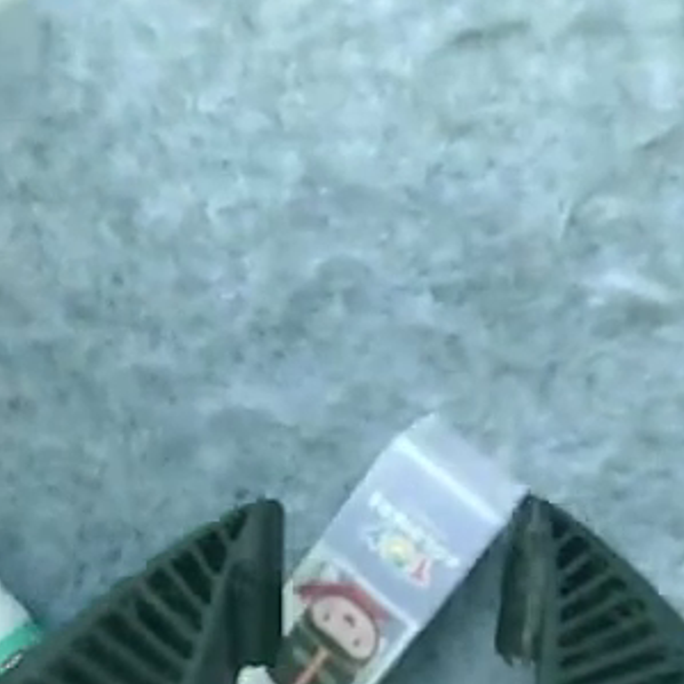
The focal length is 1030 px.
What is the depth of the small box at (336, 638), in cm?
11.5
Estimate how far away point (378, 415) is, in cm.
13.4
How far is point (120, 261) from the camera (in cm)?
14.4
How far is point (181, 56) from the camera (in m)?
0.137
